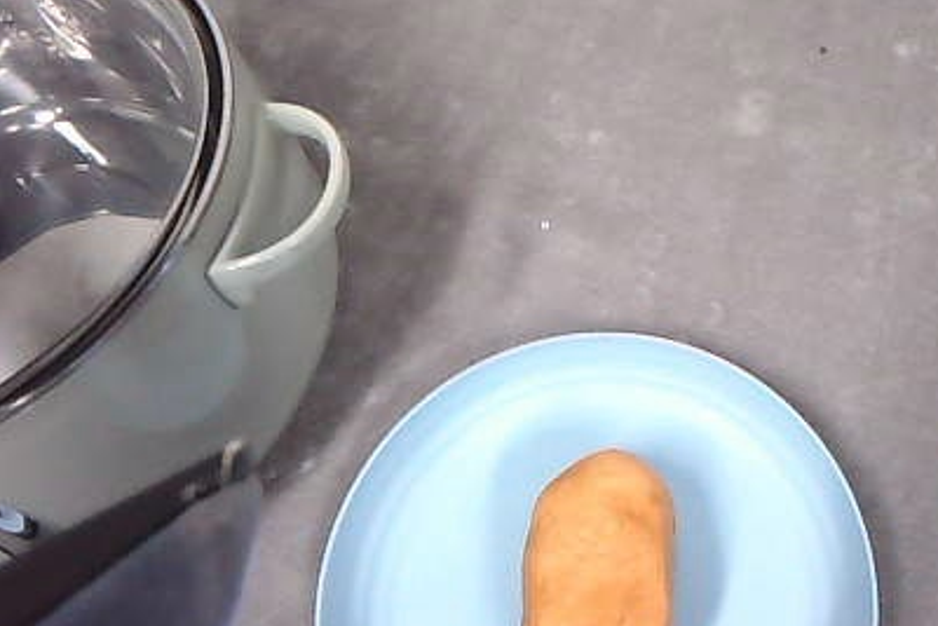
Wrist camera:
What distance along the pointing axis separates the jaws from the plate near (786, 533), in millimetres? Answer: 219 millimetres
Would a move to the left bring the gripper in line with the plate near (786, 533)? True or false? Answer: False
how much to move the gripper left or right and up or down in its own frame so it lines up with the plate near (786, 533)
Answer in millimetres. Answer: Right: 65 millimetres, down: 165 millimetres
